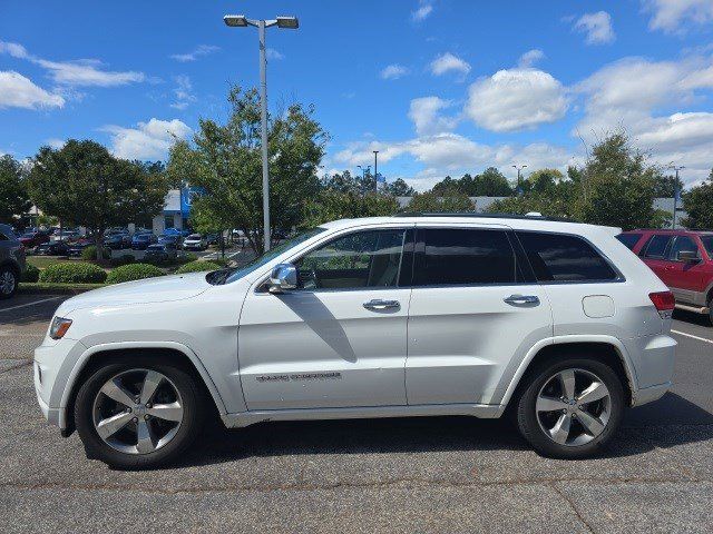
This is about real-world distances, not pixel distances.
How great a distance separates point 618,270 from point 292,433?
2.78 m

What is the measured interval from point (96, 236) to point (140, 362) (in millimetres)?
31852

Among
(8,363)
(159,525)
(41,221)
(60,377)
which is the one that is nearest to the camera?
(159,525)

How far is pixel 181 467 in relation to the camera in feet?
11.8

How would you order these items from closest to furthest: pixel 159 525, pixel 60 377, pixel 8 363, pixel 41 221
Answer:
pixel 159 525 → pixel 60 377 → pixel 8 363 → pixel 41 221

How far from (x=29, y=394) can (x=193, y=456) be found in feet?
8.00

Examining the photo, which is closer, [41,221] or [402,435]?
[402,435]

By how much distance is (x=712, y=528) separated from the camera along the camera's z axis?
287 cm

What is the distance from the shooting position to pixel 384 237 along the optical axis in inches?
149

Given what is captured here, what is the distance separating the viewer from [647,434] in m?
4.20

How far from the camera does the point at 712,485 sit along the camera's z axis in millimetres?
3365

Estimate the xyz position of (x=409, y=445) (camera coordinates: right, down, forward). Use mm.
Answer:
(399, 1350, 3949)

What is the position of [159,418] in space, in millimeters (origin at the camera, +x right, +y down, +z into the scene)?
(-1348, 1042, 3586)

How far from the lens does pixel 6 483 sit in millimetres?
3367

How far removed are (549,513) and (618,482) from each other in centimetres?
70

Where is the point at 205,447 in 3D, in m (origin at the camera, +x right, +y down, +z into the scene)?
(-1.13, 1.35, 3.91)

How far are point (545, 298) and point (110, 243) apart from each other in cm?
4702

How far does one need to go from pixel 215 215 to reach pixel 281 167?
270 cm

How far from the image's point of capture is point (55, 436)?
162 inches

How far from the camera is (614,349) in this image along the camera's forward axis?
3770 millimetres

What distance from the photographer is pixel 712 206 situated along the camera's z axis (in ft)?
115

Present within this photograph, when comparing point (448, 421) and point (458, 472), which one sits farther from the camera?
point (448, 421)
